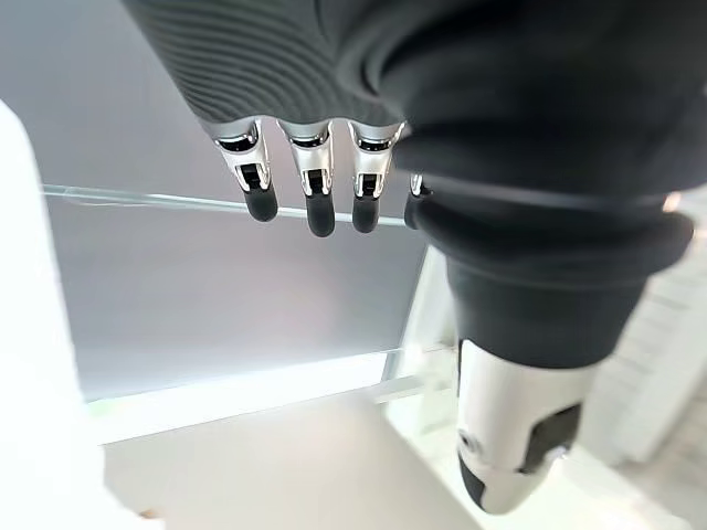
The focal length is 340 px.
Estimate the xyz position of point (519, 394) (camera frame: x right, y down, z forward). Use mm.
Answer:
(35, 25, 77)

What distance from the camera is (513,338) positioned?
0.238 feet

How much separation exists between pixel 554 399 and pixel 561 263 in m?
0.034

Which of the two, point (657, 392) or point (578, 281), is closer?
point (578, 281)

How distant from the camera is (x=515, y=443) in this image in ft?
0.275

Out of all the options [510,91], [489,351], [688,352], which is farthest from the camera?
[688,352]

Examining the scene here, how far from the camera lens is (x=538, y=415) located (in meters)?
0.079

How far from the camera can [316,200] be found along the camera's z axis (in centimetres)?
17.1

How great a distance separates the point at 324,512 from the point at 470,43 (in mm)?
1544

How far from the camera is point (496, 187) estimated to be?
0.185 feet

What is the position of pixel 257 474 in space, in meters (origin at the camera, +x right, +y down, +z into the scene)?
(-0.422, 0.776, 1.420)

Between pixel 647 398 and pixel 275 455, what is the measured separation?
1.380 metres

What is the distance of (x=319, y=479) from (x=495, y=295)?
157.8 cm

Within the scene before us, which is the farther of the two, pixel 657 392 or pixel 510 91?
pixel 657 392

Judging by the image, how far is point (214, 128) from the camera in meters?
0.098

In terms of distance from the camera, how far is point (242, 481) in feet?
4.551

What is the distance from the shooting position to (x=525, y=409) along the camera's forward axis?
0.258 ft

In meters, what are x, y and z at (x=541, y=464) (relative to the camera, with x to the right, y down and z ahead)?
(0.045, 0.045, 0.087)

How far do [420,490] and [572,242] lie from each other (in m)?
1.601

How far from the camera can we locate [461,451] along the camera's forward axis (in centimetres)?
9.5

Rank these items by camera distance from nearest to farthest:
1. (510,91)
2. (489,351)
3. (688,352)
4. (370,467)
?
(510,91) → (489,351) → (688,352) → (370,467)

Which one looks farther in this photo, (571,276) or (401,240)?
(401,240)
